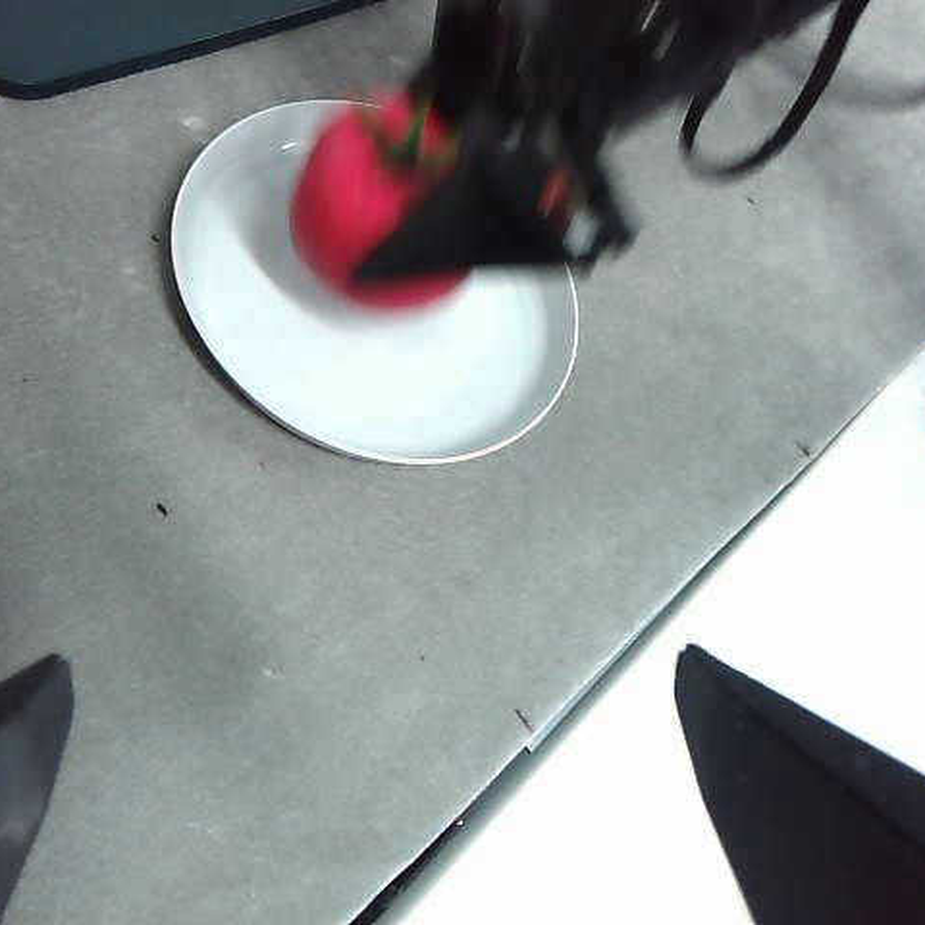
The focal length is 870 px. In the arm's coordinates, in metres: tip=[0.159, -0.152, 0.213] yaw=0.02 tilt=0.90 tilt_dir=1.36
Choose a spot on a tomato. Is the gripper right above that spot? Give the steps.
Tomato: at (363, 182)
Going straight down, the gripper lands at: (215, 837)
Error right in the image ≈ 0.025 m
Error up in the image ≈ 0.215 m
Image right, in the arm's axes = (cos(yaw), sin(yaw)) = (cos(0.02), sin(0.02)) = (1.000, 0.020)
Image up, in the arm's axes = (-sin(yaw), cos(yaw)) = (-0.020, 1.000)
Move = error right × image right + error up × image up = 0.025 × (1.000, 0.020) + 0.215 × (-0.020, 1.000) = (0.021, 0.215) m
Goal = tip + move = (0.159, -0.152) + (0.021, 0.215) = (0.180, 0.063) m
Length of the move = √(0.021² + 0.215²) = 0.216 m
Lined up (within 0.02 m)? 0.216 ≥ 0.02, so no
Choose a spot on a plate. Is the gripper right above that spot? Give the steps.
Plate: at (382, 386)
Going straight down, the gripper lands at: (215, 837)
Error right in the image ≈ 0.055 m
Error up in the image ≈ 0.179 m
Image right, in the arm's axes = (cos(yaw), sin(yaw)) = (cos(0.02), sin(0.02)) = (1.000, 0.020)
Image up, in the arm's axes = (-sin(yaw), cos(yaw)) = (-0.020, 1.000)
Move = error right × image right + error up × image up = 0.055 × (1.000, 0.020) + 0.179 × (-0.020, 1.000) = (0.051, 0.180) m
Goal = tip + move = (0.159, -0.152) + (0.051, 0.180) = (0.210, 0.028) m
Length of the move = √(0.051² + 0.180²) = 0.187 m
Lined up (within 0.02 m)? 0.187 ≥ 0.02, so no
